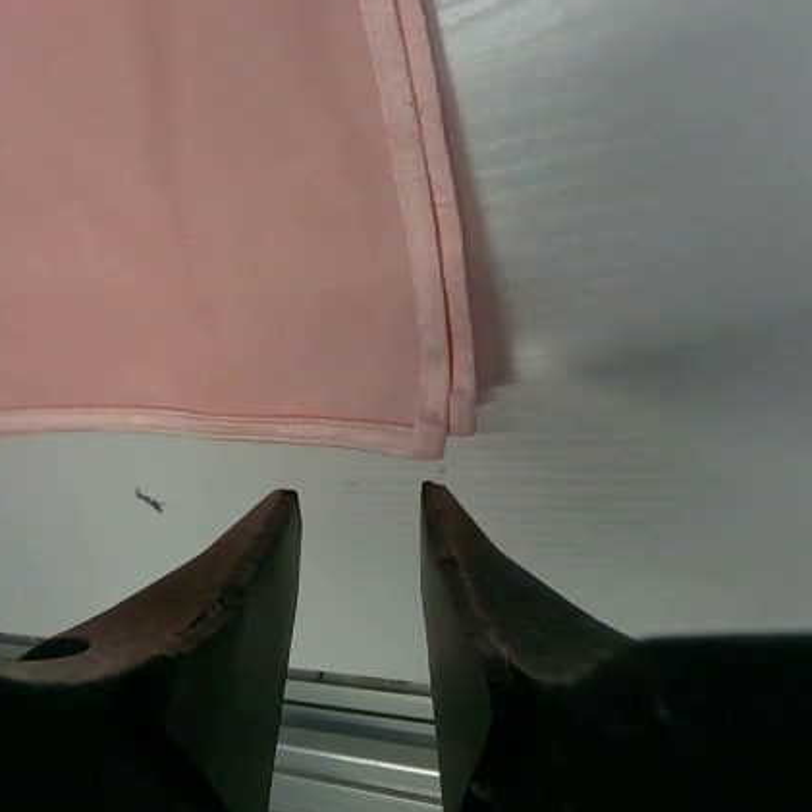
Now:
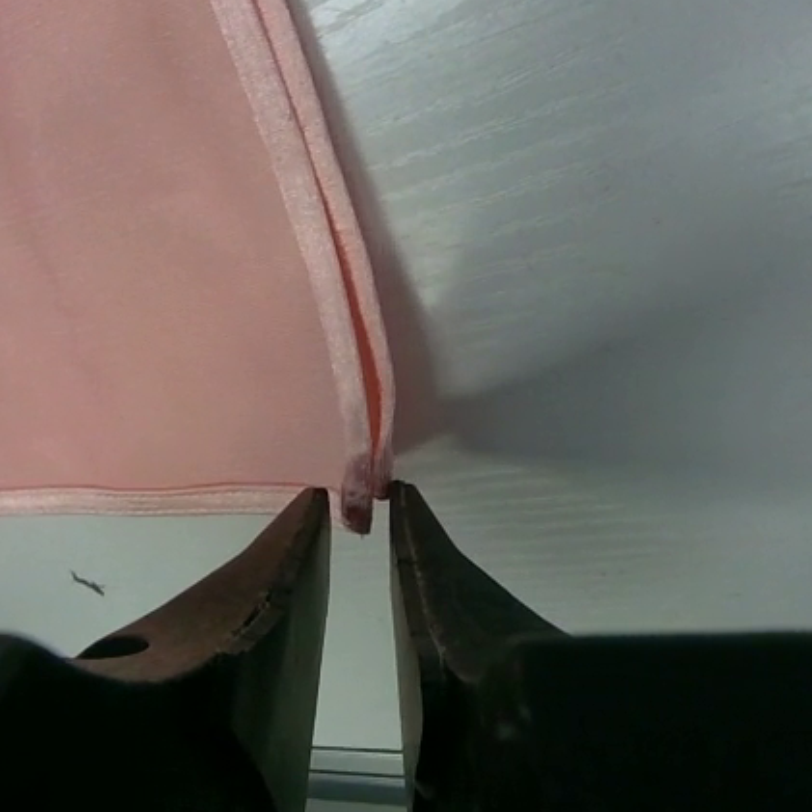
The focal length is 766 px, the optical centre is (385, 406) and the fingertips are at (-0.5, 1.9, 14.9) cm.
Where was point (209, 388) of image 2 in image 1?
[301, 330]
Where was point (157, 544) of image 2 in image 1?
[222, 468]
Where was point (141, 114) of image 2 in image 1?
[282, 88]
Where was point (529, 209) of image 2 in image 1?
[598, 195]
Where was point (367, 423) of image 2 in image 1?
[445, 373]
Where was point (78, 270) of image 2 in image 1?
[201, 216]
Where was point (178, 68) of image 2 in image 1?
[320, 52]
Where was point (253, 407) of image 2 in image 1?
[339, 351]
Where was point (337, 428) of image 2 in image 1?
[416, 376]
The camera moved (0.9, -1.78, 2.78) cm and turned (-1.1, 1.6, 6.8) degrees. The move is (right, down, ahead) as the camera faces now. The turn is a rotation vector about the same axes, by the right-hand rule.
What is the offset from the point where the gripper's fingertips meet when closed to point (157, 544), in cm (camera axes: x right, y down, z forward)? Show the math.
Same point in image 1: (222, 468)
Lens distortion: small
Without the rotation = (222, 468) rotated by (1.1, -1.6, -6.8) degrees = (208, 474)
Parallax in y = 474 − 544 = -70 px
Pixels from centre = 474 − 406 = 68 px
Depth = (focal length × move down − pixels from centre × move ahead) / parallax = (766 × (-1.78) − 68 × 2.78) / (-70) = (-1363.48 − 189.04) / (-70) = -1552.52 / (-70) = 22.2 cm
Right of the camera = (x − centre x) × depth / focal length = (157 − 385) × 22.2 / 766 = -6.6 cm
Down from the camera = (y − centre y) × depth / focal length = (544 − 406) × 22.2 / 766 = 4.0 cm
From the fingertips = (right, down, depth) − fingertips = (-6.6, 4.0, 22.2) − (-0.5, 1.9, 14.9) = (-6.1, 2.1, 7.3) cm
Between the fingers? no
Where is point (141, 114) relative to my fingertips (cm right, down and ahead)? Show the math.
Same point in image 1: (282, 88)
Lens distortion: small
Without the rotation = (282, 88) rotated by (1.1, -1.6, -6.8) degrees = (221, 85)
Parallax in x = 221 − 141 = 80 px
Pixels from centre = 221 − 385 = -164 px
Depth = (focal length × move right − pixels from centre × move ahead) / parallax = (766 × 0.9 − (-164) × 2.78) / 80 = (689.4 − (-455.92)) / 80 = 1145.32 / 80 = 14.3 cm
Right of the camera = (x − centre x) × depth / focal length = (141 − 385) × 14.3 / 766 = -4.6 cm
Down from the camera = (y − centre y) × depth / focal length = (114 − 406) × 14.3 / 766 = -5.5 cm
From the fingertips = (right, down, depth) − fingertips = (-4.6, -5.5, 14.3) − (-0.5, 1.9, 14.9) = (-4.1, -7.4, -0.6) cm
Between the fingers? no
